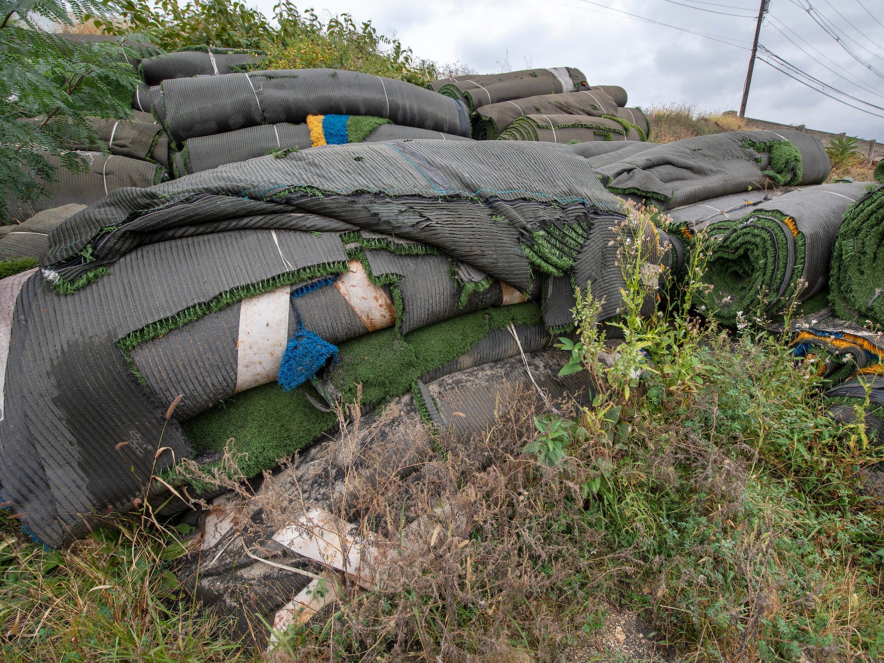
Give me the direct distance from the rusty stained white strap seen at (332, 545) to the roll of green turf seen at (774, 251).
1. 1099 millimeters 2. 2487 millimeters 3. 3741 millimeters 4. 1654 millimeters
3
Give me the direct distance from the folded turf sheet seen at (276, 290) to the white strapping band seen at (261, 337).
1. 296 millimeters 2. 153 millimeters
1
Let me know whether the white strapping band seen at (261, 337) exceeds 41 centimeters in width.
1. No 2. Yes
1
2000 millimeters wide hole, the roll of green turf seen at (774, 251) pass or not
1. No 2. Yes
2
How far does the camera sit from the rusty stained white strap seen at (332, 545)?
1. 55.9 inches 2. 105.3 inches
2
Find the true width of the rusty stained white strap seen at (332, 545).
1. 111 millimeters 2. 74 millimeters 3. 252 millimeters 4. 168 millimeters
3
